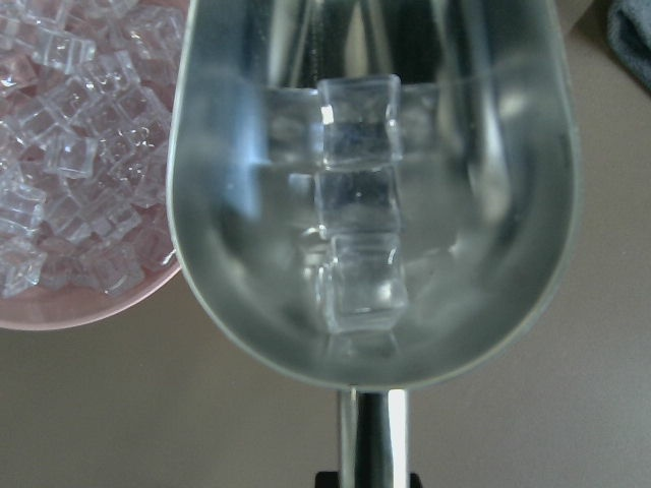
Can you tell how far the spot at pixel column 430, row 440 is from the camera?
about 0.319m
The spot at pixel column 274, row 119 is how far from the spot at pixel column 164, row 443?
about 0.274m
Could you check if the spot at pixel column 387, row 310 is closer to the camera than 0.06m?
no
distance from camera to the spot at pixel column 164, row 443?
about 0.324m
